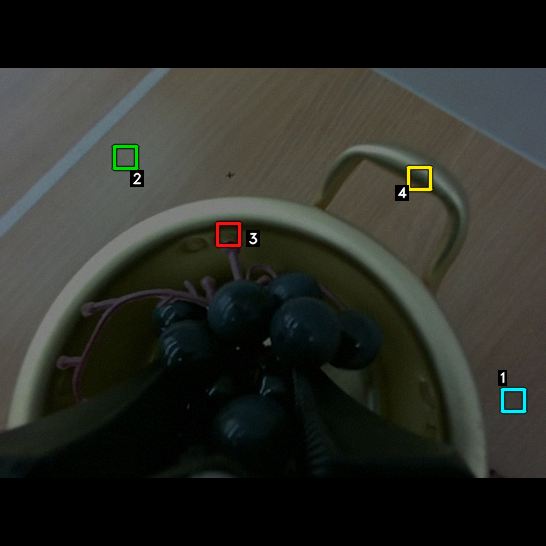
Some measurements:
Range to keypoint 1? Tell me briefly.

Approximately 16.2 cm.

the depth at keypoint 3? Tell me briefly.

I'd say 13.1 cm.

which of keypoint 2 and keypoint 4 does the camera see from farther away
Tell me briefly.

Keypoint 2 is farther.

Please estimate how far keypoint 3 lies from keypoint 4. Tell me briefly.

Close to 7.1 cm.

